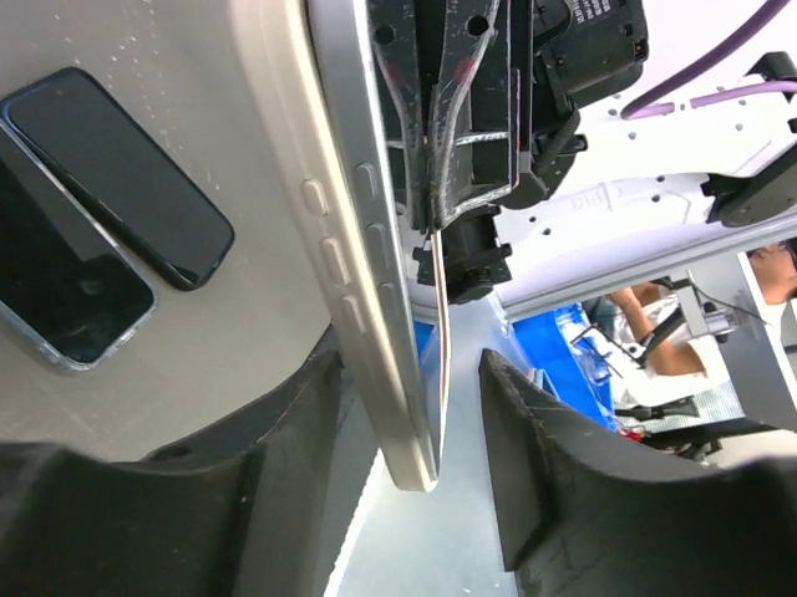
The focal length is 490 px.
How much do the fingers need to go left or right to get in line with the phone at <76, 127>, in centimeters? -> 20.5 cm to the left, roughly.
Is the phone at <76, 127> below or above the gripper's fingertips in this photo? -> The phone at <76, 127> appears above the gripper's fingertips in the photo.
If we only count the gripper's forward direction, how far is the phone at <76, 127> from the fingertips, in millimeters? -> About 188 mm, forward only.
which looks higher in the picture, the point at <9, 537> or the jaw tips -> In the picture, the jaw tips appear higher than the point at <9, 537>.
